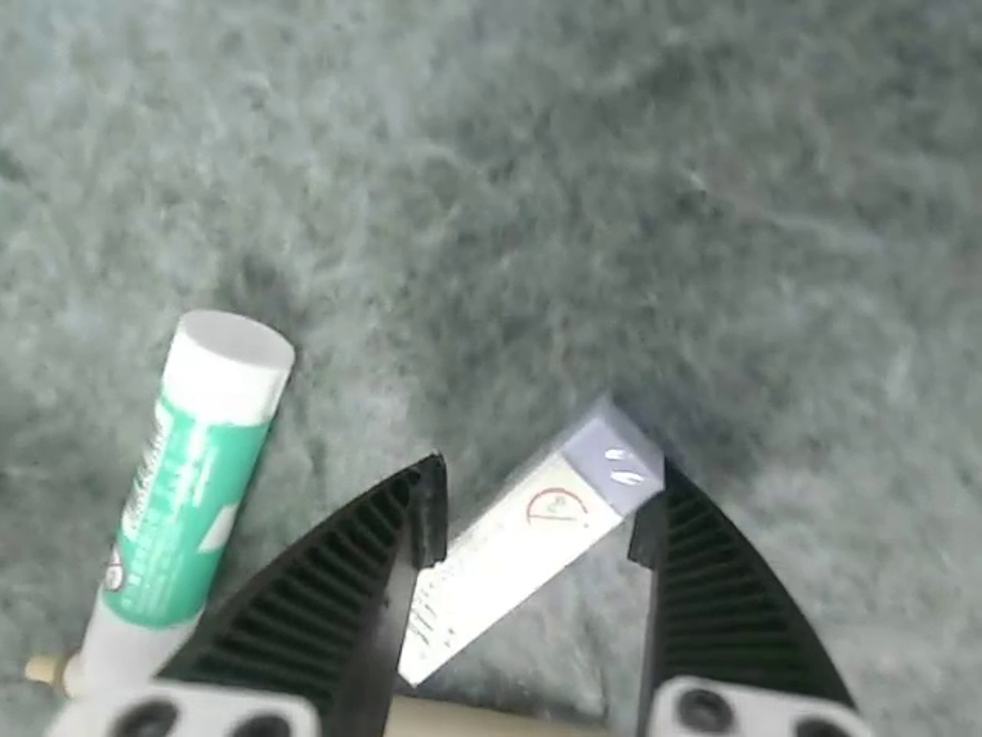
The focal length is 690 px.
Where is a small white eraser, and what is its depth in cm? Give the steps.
Position in the image: (514, 555)
Edges: (485, 509), (545, 582)
Size in pixels = √((545 − 485)² + (582 − 509)²) = 94 px
Physical size ≈ 1.7 cm
Distance from the camera = focal length × physical size / size in pixels = 690 × 1.7 / 94 = 12.5 cm
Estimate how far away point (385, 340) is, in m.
0.13
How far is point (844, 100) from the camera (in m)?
0.10
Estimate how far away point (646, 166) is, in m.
0.11
